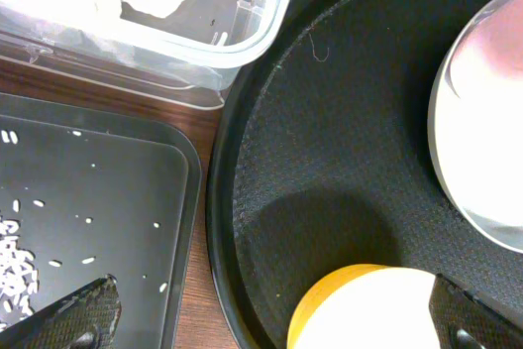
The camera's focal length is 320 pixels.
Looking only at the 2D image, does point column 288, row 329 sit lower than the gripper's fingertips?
Yes.
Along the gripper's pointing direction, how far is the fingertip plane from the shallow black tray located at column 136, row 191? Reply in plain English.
About 3.9 inches, forward only.
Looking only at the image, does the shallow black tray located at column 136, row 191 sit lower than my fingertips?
No.
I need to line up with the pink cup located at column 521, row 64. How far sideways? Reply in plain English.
Just about 4.9 inches to the right.
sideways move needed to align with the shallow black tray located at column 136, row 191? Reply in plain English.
It's 3.3 inches to the left.
